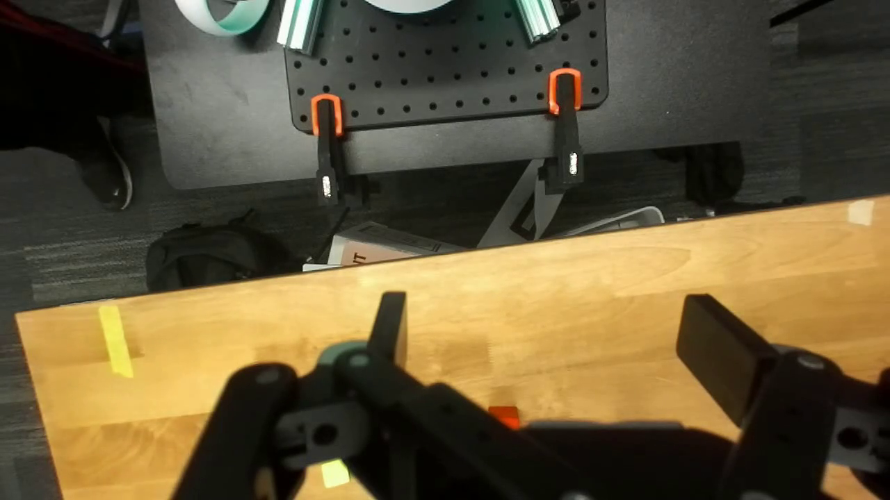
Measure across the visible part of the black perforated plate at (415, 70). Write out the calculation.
Physical size ≈ 31.6 cm
Opposite edges: (286, 68), (606, 50)
Size in the image = sqrt((606 - 286)^2 + (68 - 50)^2) = 321 px
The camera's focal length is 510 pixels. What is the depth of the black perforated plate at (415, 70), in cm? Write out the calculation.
Distance from the camera = focal length * physical size / size in the image = 510 * 31.6 / 321 = 50.2 cm
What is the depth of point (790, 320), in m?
0.535
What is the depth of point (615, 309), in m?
0.549
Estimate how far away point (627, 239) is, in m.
0.537
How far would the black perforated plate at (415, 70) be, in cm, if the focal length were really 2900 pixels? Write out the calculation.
Distance from the camera = focal length * physical size / size in the image = 2900 * 31.6 / 321 = 285.5 cm
